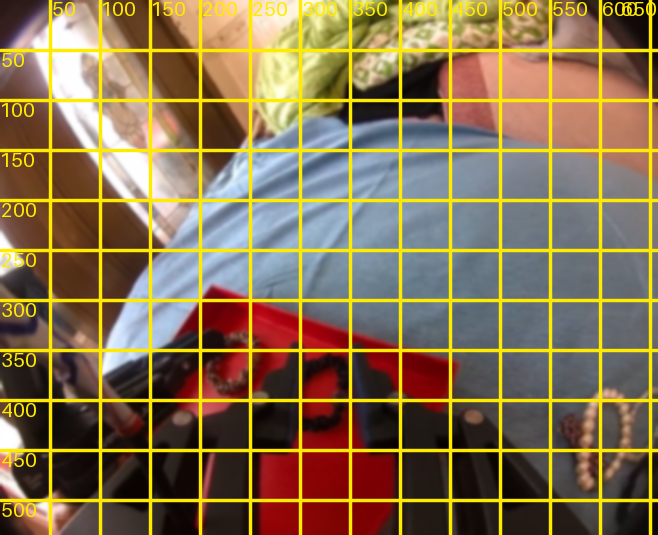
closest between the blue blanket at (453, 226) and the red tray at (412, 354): The red tray
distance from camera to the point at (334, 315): 21.3 cm
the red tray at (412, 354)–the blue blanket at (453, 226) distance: 15.2 cm
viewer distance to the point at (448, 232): 22.1 cm
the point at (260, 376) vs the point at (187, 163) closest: The point at (260, 376)
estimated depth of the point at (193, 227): 41.3 cm
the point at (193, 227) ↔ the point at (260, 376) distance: 34.2 cm
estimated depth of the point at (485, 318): 15.8 cm
